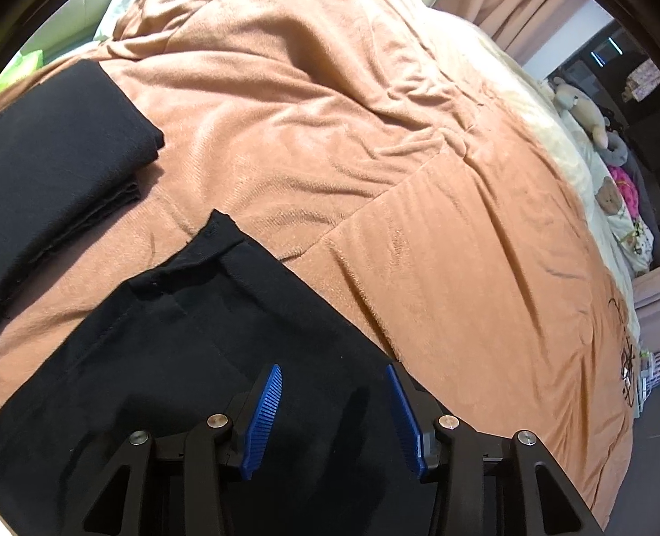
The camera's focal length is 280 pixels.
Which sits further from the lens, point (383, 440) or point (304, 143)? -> point (304, 143)
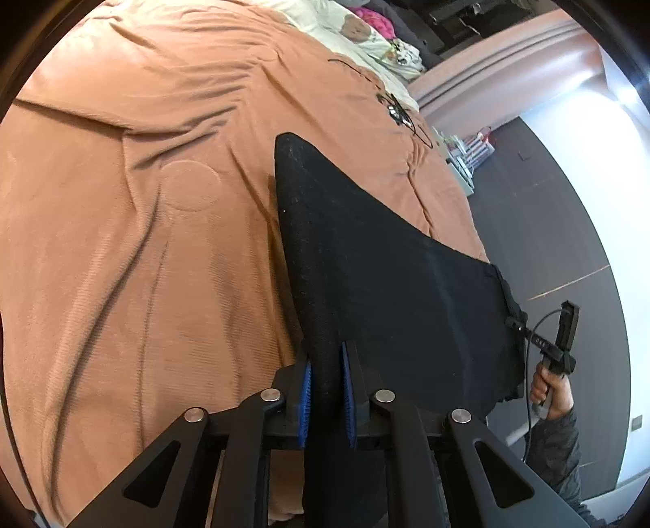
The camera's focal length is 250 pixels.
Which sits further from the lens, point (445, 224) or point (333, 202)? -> point (445, 224)
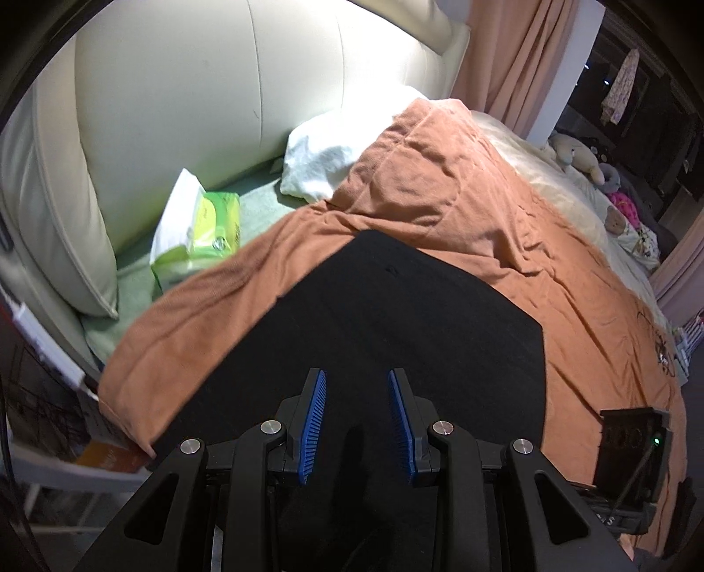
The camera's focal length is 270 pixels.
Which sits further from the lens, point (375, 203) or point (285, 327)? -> point (375, 203)
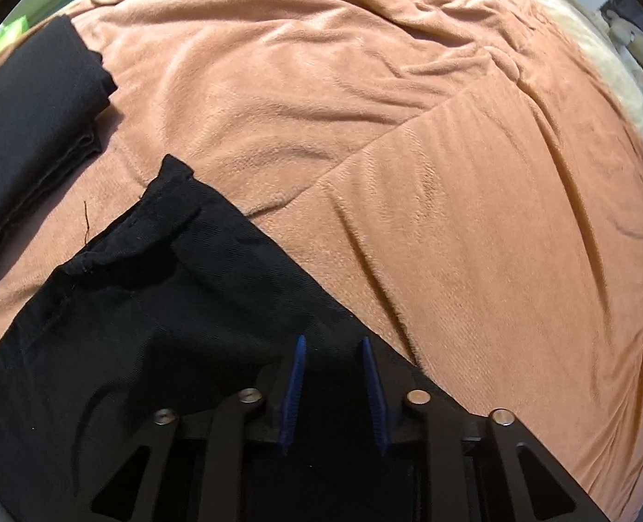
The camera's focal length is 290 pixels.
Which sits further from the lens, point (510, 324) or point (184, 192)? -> point (510, 324)
